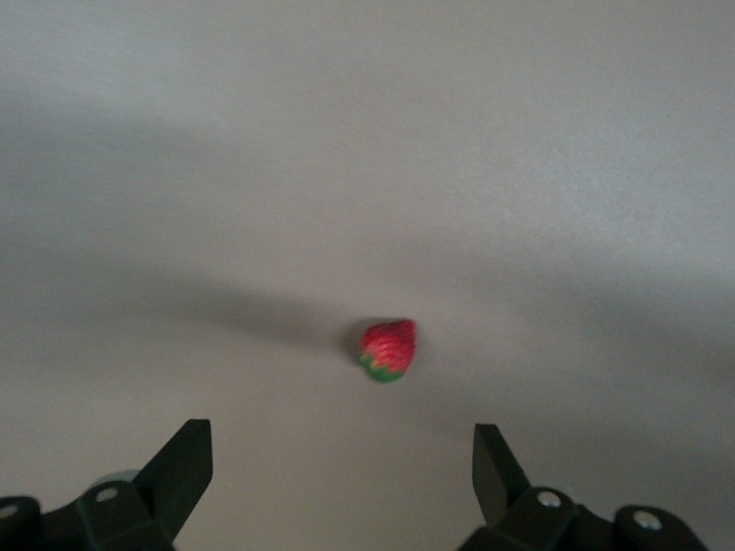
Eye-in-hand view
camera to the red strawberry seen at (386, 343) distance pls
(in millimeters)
Around 242 mm.
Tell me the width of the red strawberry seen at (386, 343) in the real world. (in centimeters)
I'd put it at 2.9 cm.
